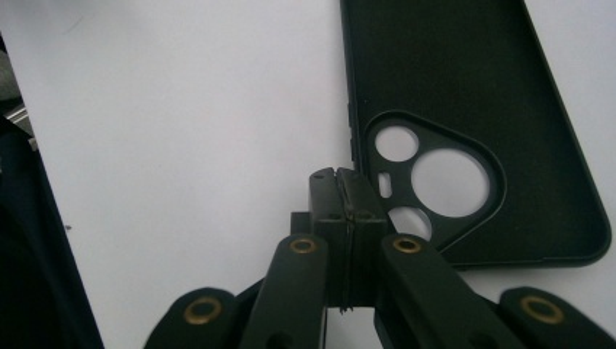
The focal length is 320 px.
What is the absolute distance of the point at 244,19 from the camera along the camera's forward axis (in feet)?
0.553

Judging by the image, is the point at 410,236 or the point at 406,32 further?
the point at 406,32

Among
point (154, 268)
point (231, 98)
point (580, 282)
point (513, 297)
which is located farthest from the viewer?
point (231, 98)

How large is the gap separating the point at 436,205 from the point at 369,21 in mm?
95

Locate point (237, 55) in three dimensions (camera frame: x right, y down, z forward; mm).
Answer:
(-36, -60, 161)

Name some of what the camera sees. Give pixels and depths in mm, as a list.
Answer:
- case (464, 87): 135 mm

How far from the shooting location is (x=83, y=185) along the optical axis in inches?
5.75

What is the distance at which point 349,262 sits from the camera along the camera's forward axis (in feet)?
0.241

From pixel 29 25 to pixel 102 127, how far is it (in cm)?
9.8

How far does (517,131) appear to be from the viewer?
4.92 inches

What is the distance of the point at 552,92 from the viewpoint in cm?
12.8

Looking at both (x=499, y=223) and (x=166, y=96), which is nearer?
(x=499, y=223)

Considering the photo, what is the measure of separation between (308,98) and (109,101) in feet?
0.340

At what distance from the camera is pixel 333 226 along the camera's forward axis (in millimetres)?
72

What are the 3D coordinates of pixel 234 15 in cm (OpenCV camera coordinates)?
(-3.9, -8.6, 17.1)

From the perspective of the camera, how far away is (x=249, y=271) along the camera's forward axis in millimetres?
123

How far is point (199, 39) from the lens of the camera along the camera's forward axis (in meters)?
0.168

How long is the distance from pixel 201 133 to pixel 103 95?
0.205ft
